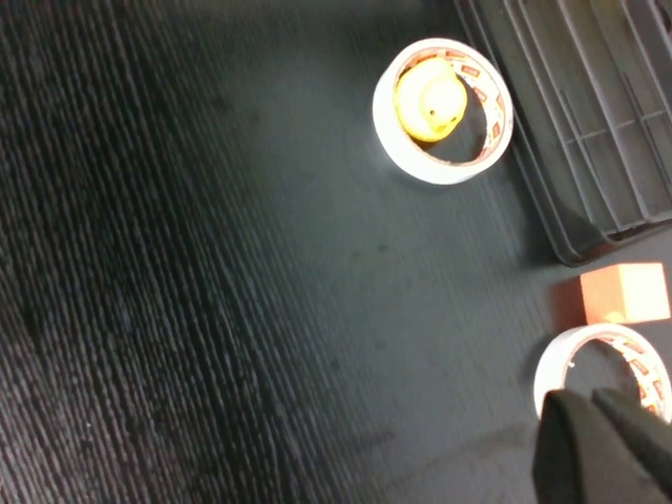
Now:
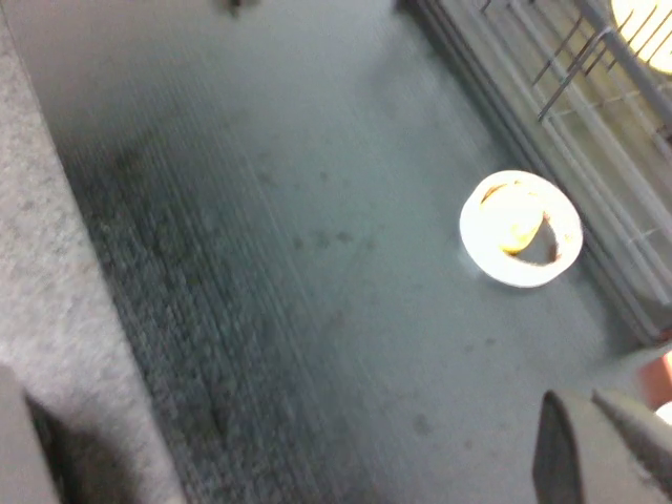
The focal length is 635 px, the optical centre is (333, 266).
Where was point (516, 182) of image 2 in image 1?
[447, 53]
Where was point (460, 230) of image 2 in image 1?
[372, 107]
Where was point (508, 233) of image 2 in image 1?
[424, 121]
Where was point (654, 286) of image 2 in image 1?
[582, 199]
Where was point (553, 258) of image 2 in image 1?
[477, 153]
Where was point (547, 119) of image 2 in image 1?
out of view
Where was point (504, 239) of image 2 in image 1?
[418, 127]
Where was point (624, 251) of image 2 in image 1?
[557, 154]
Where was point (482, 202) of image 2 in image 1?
[401, 75]
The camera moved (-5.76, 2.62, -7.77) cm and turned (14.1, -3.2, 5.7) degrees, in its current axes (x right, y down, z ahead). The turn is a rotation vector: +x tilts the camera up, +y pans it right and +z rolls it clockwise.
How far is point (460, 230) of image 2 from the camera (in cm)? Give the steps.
Same point in image 1: (372, 107)
Lens distortion: small
Corrected for the turn = (372, 107) rotated by (-14.1, 3.2, -5.7) degrees = (398, 261)
Disparity in x = 398 − 460 = -62 px
Pixels from centre = 398 − 333 = 65 px
Depth = (focal length × move right − pixels from centre × move ahead) / disparity = (635 × (-5.76) − 65 × (-7.77)) / (-62) = (-3657.6 − (-505.05)) / (-62) = -3152.55 / (-62) = 50.8 cm
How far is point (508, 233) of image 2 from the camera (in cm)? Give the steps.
Same point in image 1: (424, 121)
Lens distortion: small
Corrected for the turn = (424, 121) rotated by (-14.1, 3.2, -5.7) degrees = (451, 269)
Disparity in x = 451 − 508 = -57 px
Pixels from centre = 451 − 333 = 118 px
Depth = (focal length × move right − pixels from centre × move ahead) / disparity = (635 × (-5.76) − 118 × (-7.77)) / (-57) = (-3657.6 − (-916.86)) / (-57) = -2740.74 / (-57) = 48.1 cm
